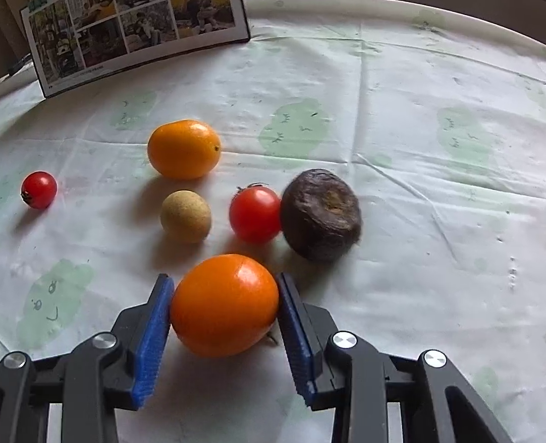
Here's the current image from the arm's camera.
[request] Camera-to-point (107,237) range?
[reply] Roughly 0.163 m from the viewpoint.
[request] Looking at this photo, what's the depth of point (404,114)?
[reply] Its depth is about 0.199 m.
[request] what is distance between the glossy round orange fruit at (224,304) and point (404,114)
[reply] About 0.182 m, straight-line.
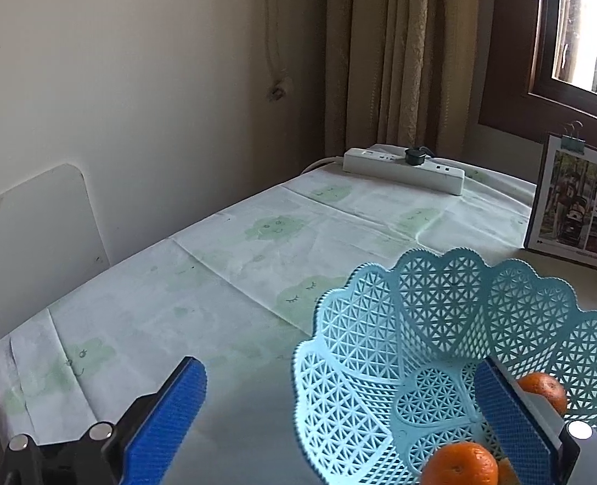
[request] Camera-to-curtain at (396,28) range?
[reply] Roughly 0.617 m from the viewpoint.
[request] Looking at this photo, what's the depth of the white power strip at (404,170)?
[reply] Its depth is about 0.472 m.
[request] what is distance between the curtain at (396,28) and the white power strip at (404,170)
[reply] About 0.404 m, straight-line.
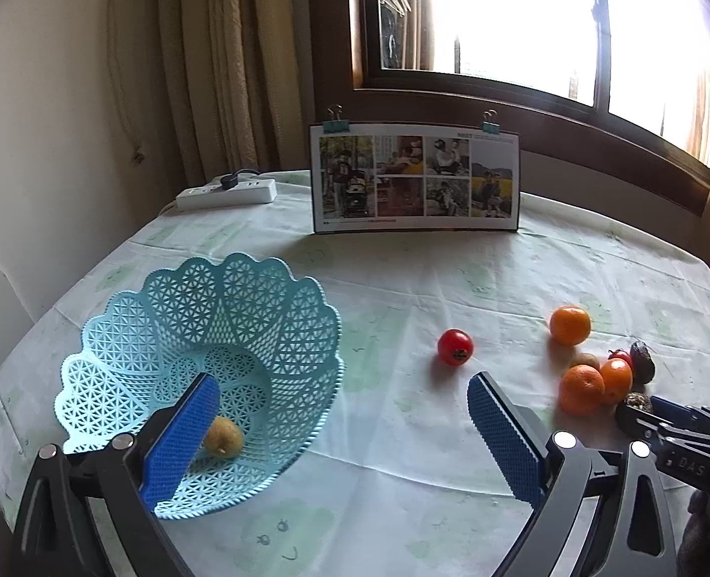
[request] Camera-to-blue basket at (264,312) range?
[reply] Roughly 0.247 m from the viewpoint.
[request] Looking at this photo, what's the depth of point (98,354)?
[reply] Its depth is about 0.182 m.
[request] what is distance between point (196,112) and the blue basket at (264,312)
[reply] About 0.730 m, straight-line.
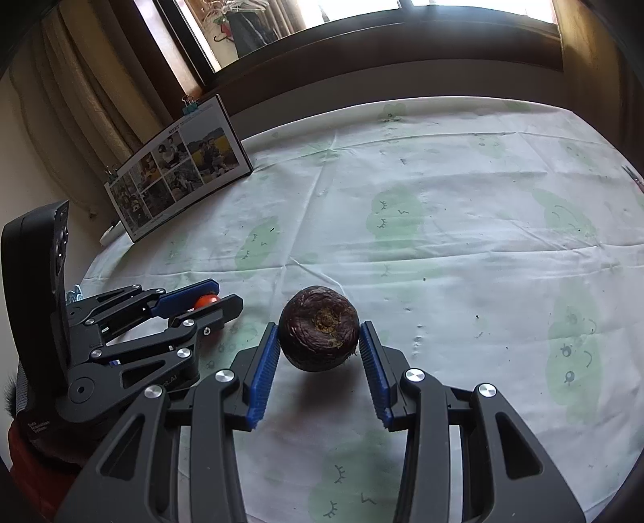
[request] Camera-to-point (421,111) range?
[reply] Roughly 0.289 m from the viewpoint.
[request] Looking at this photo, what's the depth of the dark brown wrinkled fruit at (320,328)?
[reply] Its depth is about 0.111 m.
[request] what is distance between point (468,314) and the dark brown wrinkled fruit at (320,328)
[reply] About 0.081 m, straight-line.
